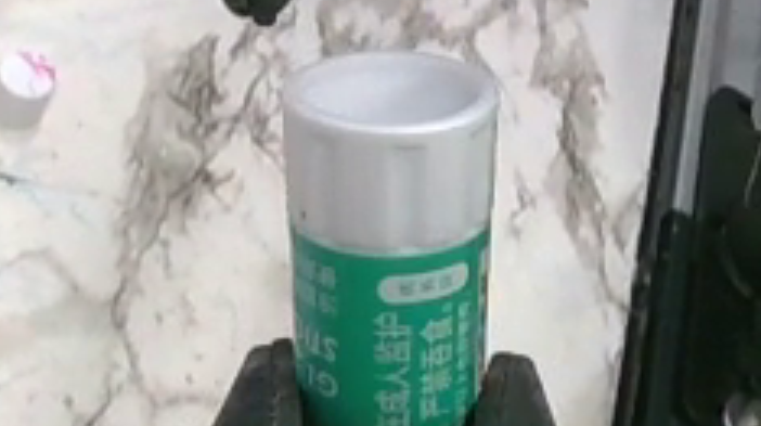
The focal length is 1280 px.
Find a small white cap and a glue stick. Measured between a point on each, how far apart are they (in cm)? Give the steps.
Small white cap: pixel (21, 86), depth ≈ 43.0 cm
Glue stick: pixel (391, 128), depth ≈ 10.9 cm
Gap in the image plane ≈ 14.8 cm
Depth gap = 43.0 − 10.9 = 32.1 cm
Straight-line distance = √(gap in the image plane² + depth gap²) = √(14.8² + 32.1²) = 35.3 cm
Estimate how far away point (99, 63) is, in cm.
47.5
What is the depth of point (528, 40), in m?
0.607
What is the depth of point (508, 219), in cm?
54.5
